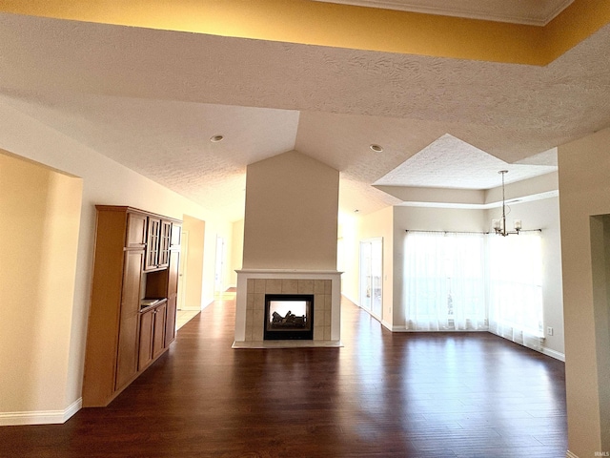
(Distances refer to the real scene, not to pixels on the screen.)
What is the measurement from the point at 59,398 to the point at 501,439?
12.9 feet

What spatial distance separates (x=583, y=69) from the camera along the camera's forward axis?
1.38 meters

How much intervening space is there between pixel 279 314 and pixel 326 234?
169 centimetres

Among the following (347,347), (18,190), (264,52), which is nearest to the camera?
(264,52)

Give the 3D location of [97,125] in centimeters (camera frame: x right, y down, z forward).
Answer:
(-184, -92, 261)

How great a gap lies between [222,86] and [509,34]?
142 cm

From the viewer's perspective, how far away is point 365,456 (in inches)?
90.3

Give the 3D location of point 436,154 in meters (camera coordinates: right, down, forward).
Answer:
(1.67, -0.95, 3.73)

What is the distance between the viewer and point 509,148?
2.63m

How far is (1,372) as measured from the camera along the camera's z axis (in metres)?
2.56

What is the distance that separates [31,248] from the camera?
2.65 metres

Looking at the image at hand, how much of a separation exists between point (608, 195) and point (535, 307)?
3.67m

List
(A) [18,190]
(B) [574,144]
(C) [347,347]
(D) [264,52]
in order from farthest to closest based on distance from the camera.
(C) [347,347]
(A) [18,190]
(B) [574,144]
(D) [264,52]

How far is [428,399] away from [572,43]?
3.30m

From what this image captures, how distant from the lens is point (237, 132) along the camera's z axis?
3.70m

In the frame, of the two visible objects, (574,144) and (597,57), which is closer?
(597,57)

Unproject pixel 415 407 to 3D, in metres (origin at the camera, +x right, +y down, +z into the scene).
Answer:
(1.13, 1.84, 3.02)

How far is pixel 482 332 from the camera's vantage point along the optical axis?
19.2 ft

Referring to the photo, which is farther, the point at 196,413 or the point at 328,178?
the point at 328,178

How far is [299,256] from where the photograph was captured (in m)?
5.30

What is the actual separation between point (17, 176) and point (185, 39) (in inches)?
103

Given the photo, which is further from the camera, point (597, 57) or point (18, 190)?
point (18, 190)

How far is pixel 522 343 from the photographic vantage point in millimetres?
5020
